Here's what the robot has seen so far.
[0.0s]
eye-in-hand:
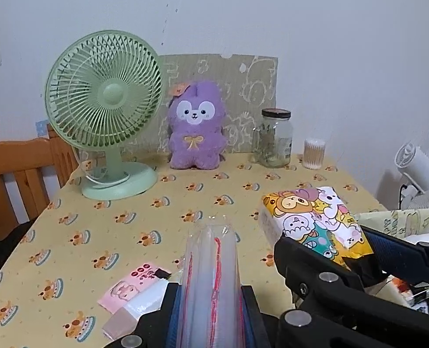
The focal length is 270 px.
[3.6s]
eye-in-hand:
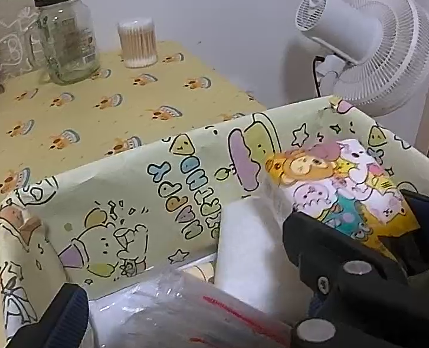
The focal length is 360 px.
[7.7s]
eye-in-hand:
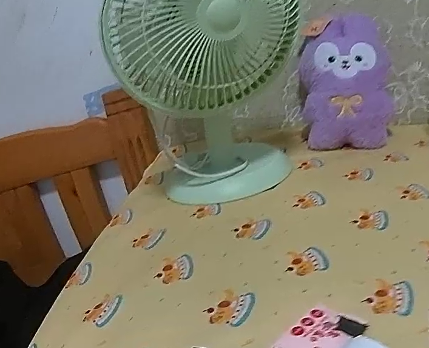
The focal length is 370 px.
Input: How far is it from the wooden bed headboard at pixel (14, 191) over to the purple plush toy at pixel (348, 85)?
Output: approximately 27.6 in
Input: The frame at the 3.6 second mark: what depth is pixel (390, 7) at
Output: approximately 24.1 in
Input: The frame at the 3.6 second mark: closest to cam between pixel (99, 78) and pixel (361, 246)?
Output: pixel (361, 246)
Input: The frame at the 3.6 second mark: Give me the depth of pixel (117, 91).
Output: approximately 18.4 in
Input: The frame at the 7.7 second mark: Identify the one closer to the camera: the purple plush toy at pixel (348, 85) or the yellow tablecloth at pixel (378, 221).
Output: the yellow tablecloth
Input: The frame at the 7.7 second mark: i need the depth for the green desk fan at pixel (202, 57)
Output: approximately 13.9 in
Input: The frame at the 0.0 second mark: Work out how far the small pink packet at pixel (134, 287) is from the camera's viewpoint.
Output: approximately 11.2 in
